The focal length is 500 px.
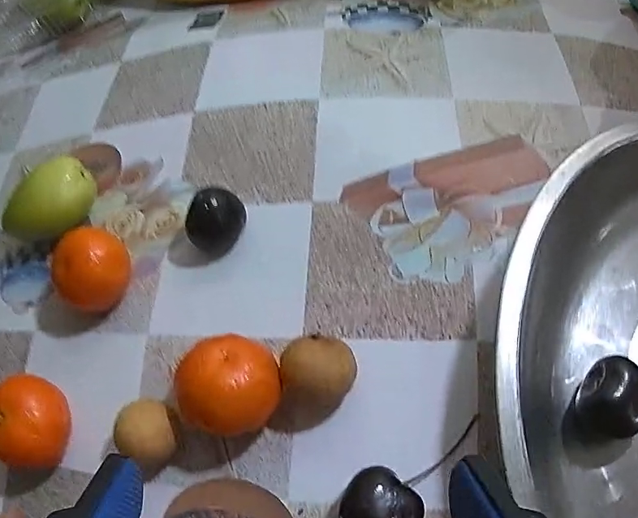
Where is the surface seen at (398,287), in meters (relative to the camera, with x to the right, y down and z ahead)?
(0.032, 0.011, 0.195)

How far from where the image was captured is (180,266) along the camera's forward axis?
21.6 cm

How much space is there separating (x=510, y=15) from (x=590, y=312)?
19.4cm

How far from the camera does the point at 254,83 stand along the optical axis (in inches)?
10.26

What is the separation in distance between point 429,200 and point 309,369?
0.306 ft

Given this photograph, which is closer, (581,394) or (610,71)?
(581,394)

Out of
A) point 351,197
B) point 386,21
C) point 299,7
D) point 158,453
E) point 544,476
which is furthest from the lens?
point 299,7

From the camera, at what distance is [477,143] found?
0.22 meters

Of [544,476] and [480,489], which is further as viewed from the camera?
[544,476]

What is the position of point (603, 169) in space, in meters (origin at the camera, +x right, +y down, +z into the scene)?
(0.114, -0.040, 0.176)

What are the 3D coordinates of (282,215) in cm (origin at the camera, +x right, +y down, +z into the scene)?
(-1.6, -1.9, 21.9)

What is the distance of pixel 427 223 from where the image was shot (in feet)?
0.68

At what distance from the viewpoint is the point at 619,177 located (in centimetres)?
18.0

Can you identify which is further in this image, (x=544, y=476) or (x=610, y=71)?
(x=610, y=71)

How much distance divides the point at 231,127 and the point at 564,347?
0.19m

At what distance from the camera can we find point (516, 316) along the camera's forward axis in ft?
0.49

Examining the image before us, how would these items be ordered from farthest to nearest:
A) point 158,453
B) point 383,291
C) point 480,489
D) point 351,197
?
point 351,197 → point 383,291 → point 158,453 → point 480,489

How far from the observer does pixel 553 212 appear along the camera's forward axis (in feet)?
0.54

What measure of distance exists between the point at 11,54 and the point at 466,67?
371 millimetres

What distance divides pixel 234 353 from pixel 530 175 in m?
0.15

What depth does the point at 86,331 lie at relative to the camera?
0.687 ft

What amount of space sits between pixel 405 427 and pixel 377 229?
0.08 m

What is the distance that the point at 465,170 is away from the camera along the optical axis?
0.21 m
